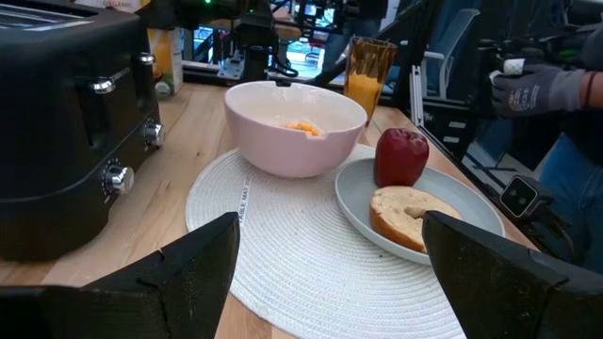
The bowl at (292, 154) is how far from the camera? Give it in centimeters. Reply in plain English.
The bowl at (292, 154) lies at roughly 34.1 centimetres from the camera.
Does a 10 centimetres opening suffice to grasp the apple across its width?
yes
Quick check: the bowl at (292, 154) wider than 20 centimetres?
no
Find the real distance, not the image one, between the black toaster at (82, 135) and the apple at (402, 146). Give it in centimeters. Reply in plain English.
The black toaster at (82, 135) and the apple at (402, 146) sit about 32.2 centimetres from each other.
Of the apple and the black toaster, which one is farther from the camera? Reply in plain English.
Comparing how far the black toaster and the apple are from the camera, the farther is the apple.
